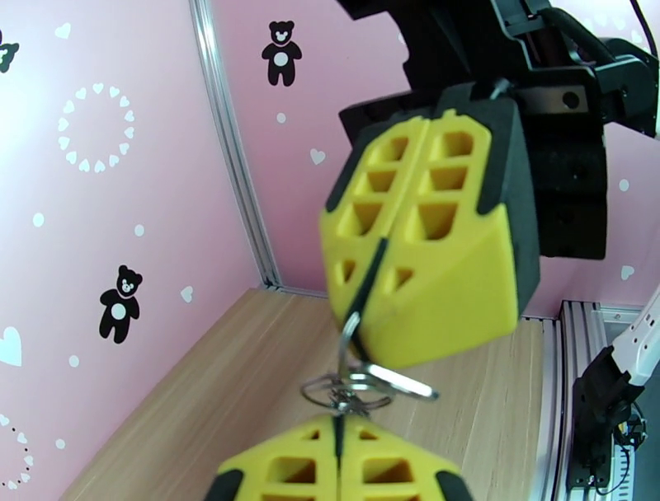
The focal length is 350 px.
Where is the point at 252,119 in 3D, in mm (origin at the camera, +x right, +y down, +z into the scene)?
(-195, -315, 724)

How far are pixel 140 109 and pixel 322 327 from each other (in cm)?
59.0

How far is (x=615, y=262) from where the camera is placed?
19.88 inches

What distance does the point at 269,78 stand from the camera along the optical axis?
652 millimetres

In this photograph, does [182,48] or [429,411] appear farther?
[182,48]

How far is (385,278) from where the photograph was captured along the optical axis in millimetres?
73

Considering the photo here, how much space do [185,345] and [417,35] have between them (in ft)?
2.462

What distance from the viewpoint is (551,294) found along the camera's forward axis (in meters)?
0.603

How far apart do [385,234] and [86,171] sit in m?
0.628

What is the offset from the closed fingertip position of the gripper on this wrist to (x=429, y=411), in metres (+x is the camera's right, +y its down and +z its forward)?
(0.135, 0.182, 0.377)

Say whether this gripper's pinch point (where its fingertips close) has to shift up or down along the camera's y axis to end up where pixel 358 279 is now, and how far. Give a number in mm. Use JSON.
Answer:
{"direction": "up", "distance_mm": 43}

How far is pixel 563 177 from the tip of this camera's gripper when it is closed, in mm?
107

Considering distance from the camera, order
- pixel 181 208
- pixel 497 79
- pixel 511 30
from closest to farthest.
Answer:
pixel 497 79
pixel 511 30
pixel 181 208

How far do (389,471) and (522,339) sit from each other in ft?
1.885

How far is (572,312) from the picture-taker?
21.90 inches

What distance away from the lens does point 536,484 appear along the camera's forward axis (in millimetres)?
313

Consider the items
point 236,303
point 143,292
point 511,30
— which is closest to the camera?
point 511,30

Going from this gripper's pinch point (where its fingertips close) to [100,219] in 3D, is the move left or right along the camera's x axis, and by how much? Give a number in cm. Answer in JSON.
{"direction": "left", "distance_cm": 43.8}

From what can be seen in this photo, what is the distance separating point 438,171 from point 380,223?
0.065 feet

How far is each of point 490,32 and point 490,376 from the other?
521 mm

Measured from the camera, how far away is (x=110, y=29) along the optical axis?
0.437m

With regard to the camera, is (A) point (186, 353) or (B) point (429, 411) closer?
(B) point (429, 411)

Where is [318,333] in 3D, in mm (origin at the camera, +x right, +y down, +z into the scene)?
(-39, 151, 682)

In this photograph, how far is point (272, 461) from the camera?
0.066m

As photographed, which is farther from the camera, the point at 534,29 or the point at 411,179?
the point at 534,29

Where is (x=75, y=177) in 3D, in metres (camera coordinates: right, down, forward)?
(-0.463, -0.141, 0.456)

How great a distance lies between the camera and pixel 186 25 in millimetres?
601
